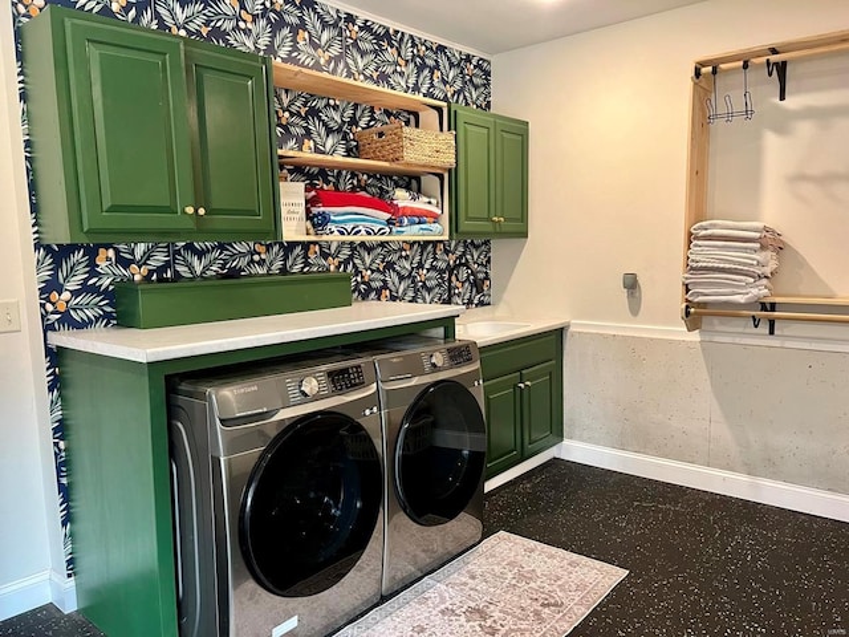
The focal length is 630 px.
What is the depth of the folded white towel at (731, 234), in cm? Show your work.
Endpoints: (692, 233), (764, 236)
True span ≈ 34.2 cm
Span in the image = √((764 − 692)² + (236 − 233)²) = 72 px
Distance from the camera = focal length × true span ÷ span in the image = 630 × 34.2 ÷ 72 = 299.2 cm
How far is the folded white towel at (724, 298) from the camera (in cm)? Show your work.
Endpoints: (688, 298), (769, 295)
True span ≈ 38.4 cm
Span in the image = √((769 − 688)² + (298 − 295)²) = 81 px
Distance from the camera = focal length × true span ÷ span in the image = 630 × 38.4 ÷ 81 = 298.7 cm
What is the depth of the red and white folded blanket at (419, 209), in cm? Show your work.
Endpoints: (395, 207), (440, 211)
True span ≈ 24.1 cm
Span in the image = √((440 − 395)² + (211 − 207)²) = 45 px
Distance from the camera = focal length × true span ÷ span in the image = 630 × 24.1 ÷ 45 = 337.4 cm
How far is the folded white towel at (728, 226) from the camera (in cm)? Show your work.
Endpoints: (690, 228), (772, 227)
True span ≈ 38.9 cm
Span in the image = √((772 − 690)² + (228 − 227)²) = 82 px
Distance from the camera = focal length × true span ÷ span in the image = 630 × 38.9 ÷ 82 = 298.9 cm
